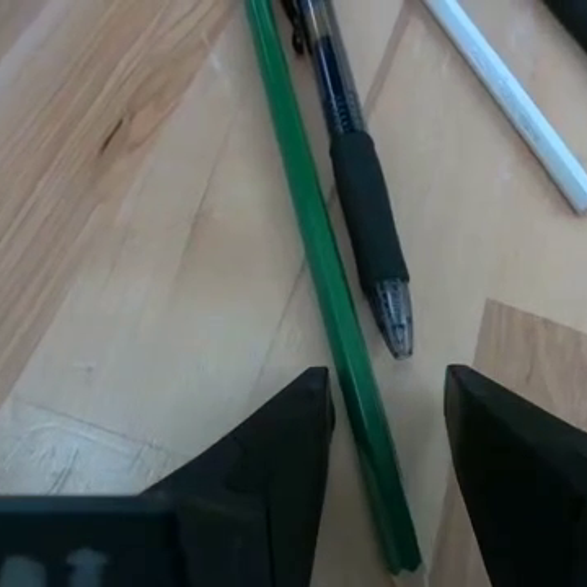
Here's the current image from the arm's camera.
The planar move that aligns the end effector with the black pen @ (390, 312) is 0.0 inches right and 0.8 inches up.
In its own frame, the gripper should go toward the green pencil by 0.2 inches left and 0.5 inches up.
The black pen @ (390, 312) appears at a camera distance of 3.8 inches.
